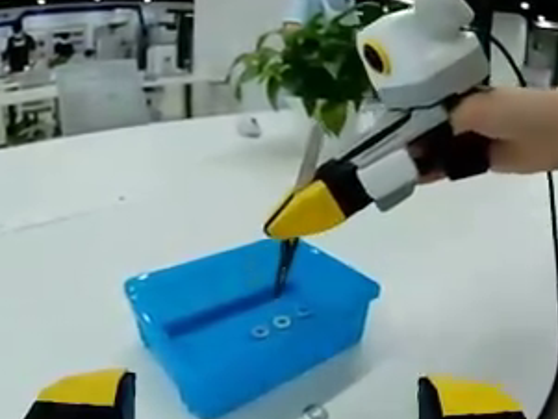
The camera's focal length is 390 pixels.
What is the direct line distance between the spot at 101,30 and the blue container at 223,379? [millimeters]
5351
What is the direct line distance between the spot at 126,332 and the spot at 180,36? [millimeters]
4922
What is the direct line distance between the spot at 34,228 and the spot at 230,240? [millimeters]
282
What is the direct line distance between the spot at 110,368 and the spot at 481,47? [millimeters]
356
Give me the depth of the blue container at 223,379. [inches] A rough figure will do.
9
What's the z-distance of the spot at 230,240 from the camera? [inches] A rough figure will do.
19
